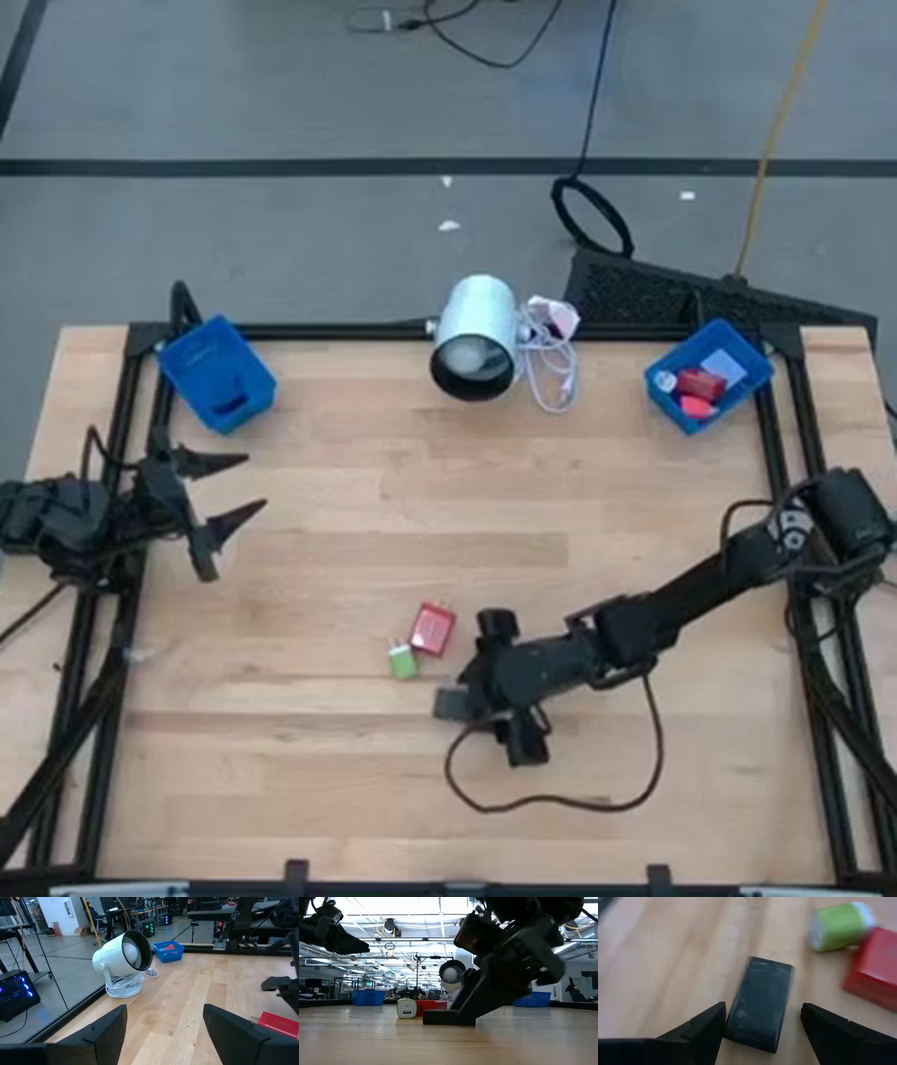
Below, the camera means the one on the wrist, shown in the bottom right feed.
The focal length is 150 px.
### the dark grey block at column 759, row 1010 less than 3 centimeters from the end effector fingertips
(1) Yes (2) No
1

